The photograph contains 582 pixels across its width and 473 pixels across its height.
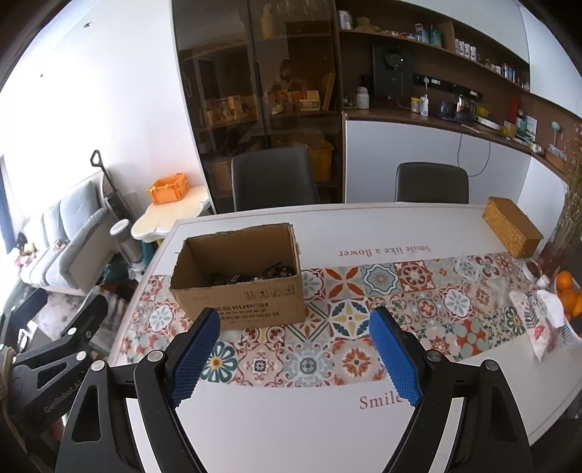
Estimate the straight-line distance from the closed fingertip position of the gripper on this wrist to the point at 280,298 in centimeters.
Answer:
25.6

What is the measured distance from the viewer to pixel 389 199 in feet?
4.001

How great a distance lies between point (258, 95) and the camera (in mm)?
969

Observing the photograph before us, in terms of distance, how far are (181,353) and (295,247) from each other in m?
0.328

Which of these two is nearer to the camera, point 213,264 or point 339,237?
point 213,264

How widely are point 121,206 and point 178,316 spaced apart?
5.503 ft

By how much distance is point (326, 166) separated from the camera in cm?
131.0

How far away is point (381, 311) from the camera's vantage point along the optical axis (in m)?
0.106

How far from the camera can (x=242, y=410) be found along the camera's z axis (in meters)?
0.319

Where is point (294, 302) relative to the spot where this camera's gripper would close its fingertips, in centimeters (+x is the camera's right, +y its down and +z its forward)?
(-0.2, 5.7, 26.3)

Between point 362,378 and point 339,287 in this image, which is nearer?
point 362,378

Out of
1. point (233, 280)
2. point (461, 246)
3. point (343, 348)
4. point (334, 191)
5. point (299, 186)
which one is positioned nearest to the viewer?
point (343, 348)

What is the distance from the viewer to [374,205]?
29.79 inches

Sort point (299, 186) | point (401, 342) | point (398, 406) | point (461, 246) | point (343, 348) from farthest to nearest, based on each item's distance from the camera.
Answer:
point (299, 186) > point (461, 246) > point (343, 348) > point (398, 406) > point (401, 342)

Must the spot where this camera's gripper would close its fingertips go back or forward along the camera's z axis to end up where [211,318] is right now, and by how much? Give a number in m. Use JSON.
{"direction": "back", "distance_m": 0.025}

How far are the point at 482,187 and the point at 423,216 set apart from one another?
0.938 m

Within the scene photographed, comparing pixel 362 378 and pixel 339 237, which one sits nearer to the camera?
pixel 362 378

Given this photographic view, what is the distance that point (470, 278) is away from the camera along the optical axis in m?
0.470

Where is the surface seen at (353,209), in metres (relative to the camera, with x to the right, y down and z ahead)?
(0.202, -0.142, 0.745)

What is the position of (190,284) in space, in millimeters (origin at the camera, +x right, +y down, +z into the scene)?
(-219, 71, 431)

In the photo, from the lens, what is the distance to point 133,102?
1.127 metres

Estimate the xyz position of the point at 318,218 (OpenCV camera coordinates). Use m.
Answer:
(0.076, -0.103, 0.721)

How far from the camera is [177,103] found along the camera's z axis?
121.1cm

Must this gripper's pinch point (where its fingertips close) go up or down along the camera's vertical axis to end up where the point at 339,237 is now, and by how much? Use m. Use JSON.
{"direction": "up", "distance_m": 0.076}

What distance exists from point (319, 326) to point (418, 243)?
390 millimetres

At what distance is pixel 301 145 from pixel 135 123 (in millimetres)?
1378

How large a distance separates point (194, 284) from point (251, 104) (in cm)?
107.8
